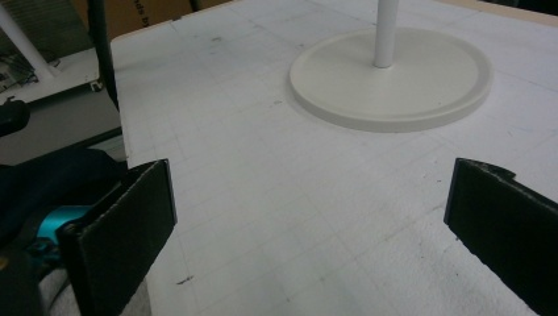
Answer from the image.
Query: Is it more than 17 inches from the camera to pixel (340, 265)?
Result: No.
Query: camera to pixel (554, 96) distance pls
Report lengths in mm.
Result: About 250 millimeters.
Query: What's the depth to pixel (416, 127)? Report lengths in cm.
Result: About 24.3 centimeters.
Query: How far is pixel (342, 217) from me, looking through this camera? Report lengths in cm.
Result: About 19.5 centimeters.
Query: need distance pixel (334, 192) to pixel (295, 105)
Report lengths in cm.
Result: About 12.3 centimeters.
